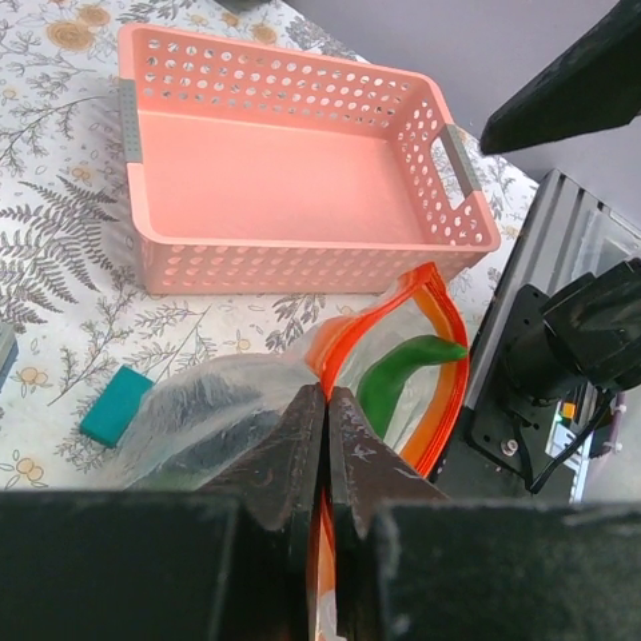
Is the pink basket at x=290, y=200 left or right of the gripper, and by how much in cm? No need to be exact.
4 cm to the left
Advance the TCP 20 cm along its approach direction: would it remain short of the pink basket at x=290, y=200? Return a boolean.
true
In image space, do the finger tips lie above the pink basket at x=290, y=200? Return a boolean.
false
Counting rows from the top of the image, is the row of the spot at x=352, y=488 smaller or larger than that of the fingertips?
larger
